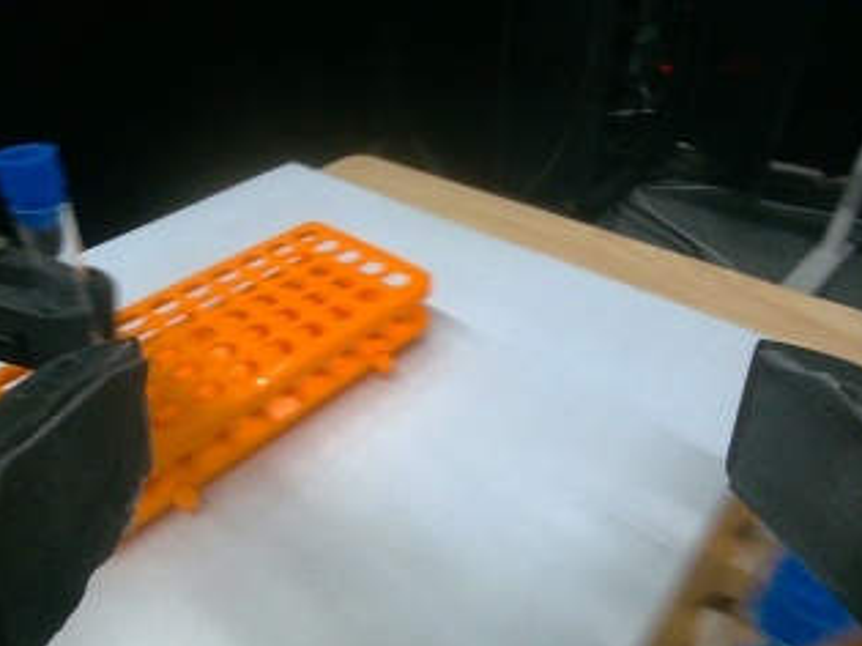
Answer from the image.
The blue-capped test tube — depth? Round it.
Its depth is about 16 cm.

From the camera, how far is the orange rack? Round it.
I'd say 34 cm.

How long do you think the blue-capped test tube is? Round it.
Best guess, 5 cm.

